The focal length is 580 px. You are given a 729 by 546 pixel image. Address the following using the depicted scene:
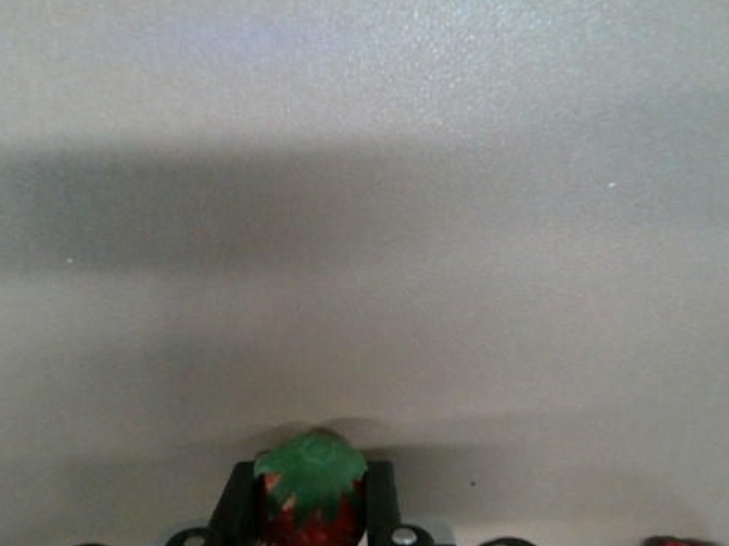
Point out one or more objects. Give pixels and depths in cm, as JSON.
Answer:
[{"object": "small red strawberry", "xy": [309, 508], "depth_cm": 13.5}]

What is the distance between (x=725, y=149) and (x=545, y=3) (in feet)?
0.186

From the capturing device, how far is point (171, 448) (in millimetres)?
154

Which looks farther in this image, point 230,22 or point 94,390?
point 94,390

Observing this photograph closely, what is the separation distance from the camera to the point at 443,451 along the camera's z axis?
158 millimetres

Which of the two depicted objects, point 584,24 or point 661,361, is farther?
point 661,361

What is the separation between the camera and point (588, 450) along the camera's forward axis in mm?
161

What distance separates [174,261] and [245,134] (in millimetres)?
36

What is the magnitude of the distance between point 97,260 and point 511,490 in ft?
0.420

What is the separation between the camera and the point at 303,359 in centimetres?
14.9

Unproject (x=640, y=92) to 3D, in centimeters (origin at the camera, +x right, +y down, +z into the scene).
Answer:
(6.4, -4.2, 13.6)

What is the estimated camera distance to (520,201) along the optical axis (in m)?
0.141

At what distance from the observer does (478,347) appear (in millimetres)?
151

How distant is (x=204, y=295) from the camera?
5.64 inches

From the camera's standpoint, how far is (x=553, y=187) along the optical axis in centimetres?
14.1

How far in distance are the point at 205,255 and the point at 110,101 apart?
41 millimetres

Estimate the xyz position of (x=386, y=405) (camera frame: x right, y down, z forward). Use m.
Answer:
(0.006, 0.036, 0.154)
